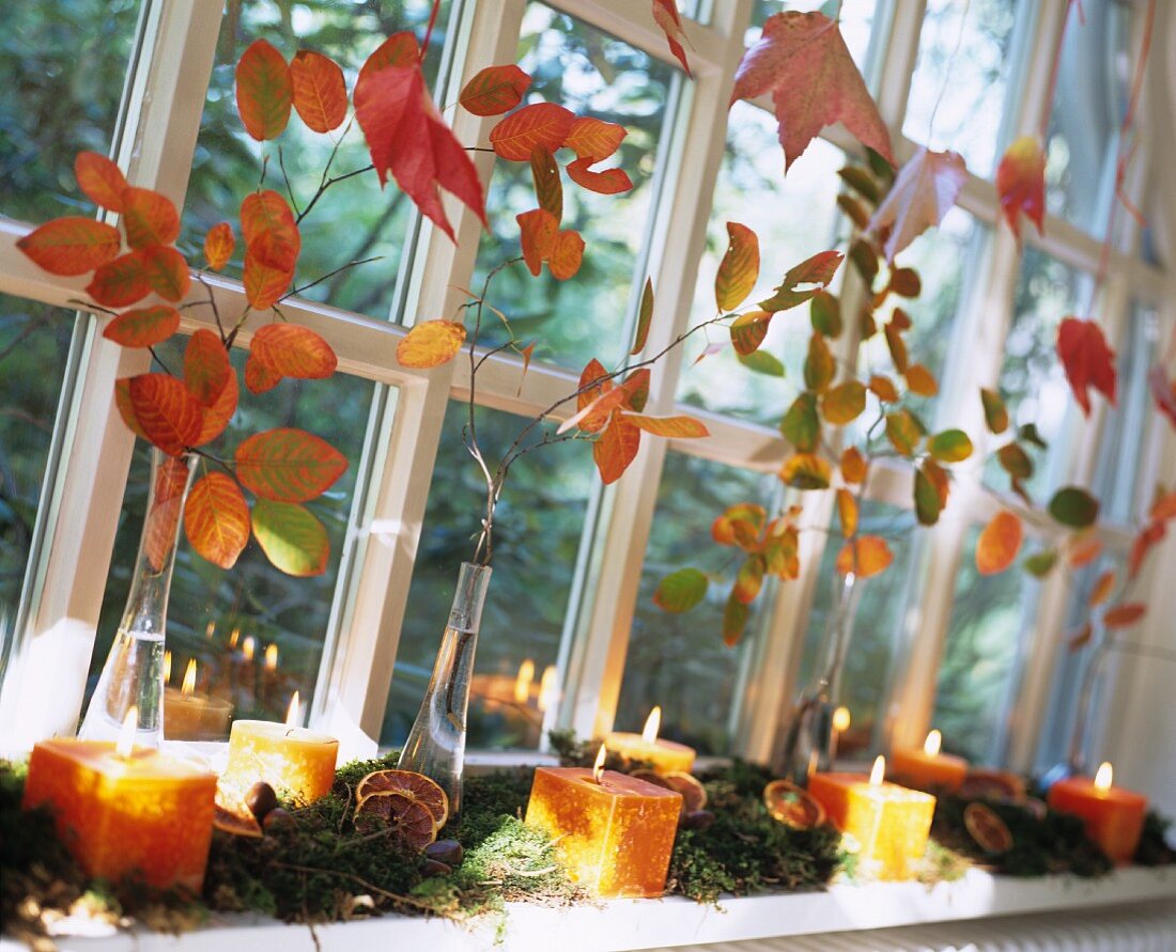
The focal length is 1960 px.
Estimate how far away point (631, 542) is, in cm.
146.9
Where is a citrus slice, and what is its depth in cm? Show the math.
Location: (408, 789)
Edges: (364, 778), (448, 801)
Size in pixels = √((448 - 364)² + (801 - 778)²) = 87 px
Actual size ≈ 5.4 cm
Depth = focal length × actual size / size in pixels = 1960 × 5.4 / 87 = 121.7 cm
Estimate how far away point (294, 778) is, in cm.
118.9
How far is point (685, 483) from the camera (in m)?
1.540
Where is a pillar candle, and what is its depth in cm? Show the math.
Location: (607, 827)
Edges: (534, 779), (668, 869)
Size in pixels = √((668 - 534)² + (869 - 779)²) = 161 px
Actual size ≈ 10.0 cm
Depth = focal length × actual size / size in pixels = 1960 × 10.0 / 161 = 121.7 cm
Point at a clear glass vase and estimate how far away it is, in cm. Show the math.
Location: (143, 615)
Edges: (115, 738), (174, 458)
Size in pixels = √((174 - 115)² + (738 - 458)²) = 286 px
Actual size ≈ 16.4 cm
Depth = focal length × actual size / size in pixels = 1960 × 16.4 / 286 = 112.4 cm
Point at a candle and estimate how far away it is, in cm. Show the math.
Location: (125, 807)
Edges: (31, 757), (207, 851)
Size in pixels = √((207 - 31)² + (851 - 757)²) = 200 px
Actual size ≈ 10.5 cm
Depth = focal length × actual size / size in pixels = 1960 × 10.5 / 200 = 102.9 cm
